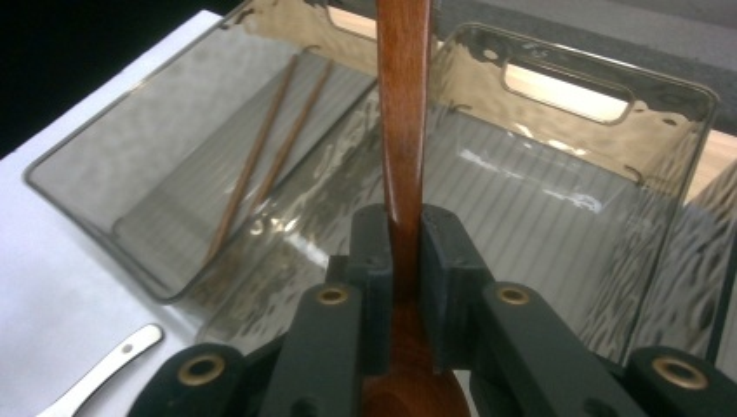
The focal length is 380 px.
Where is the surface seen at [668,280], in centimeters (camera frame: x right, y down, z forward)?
(16.7, 4.0, 20.9)

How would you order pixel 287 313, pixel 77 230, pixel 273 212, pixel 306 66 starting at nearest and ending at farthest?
pixel 273 212 < pixel 287 313 < pixel 77 230 < pixel 306 66

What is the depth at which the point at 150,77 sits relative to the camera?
27.3cm

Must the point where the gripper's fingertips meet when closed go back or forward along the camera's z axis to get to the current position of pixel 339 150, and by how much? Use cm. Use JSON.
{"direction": "forward", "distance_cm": 12.0}

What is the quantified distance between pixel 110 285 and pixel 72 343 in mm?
42

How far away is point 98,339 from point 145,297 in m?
0.038

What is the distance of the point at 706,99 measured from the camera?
0.690 ft

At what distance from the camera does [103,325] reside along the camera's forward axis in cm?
25.8

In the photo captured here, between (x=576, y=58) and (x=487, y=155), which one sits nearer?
(x=576, y=58)

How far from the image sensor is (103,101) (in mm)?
381

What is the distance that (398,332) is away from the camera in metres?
0.091

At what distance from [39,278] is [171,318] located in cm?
12.0

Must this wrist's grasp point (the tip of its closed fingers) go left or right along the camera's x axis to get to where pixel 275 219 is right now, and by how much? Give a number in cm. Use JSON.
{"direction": "left", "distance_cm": 6.0}

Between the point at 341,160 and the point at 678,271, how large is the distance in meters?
0.199

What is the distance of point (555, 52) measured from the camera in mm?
247

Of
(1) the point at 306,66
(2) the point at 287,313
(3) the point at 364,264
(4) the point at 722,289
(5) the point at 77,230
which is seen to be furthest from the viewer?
(1) the point at 306,66

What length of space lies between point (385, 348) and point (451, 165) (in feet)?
0.756

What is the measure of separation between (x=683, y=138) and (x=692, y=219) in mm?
49

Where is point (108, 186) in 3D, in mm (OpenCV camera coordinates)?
(-195, -16, 282)

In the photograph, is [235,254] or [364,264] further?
[235,254]

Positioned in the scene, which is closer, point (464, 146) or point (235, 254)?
point (235, 254)

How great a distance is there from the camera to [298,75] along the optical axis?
0.364 m

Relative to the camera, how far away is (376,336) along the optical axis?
0.075 metres

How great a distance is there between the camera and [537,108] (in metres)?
0.281

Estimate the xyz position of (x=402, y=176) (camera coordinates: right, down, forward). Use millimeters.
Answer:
(8, -8, 90)

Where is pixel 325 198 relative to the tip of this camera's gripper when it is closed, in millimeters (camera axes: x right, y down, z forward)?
(-35, -13, 124)

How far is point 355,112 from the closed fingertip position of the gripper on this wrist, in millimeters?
138
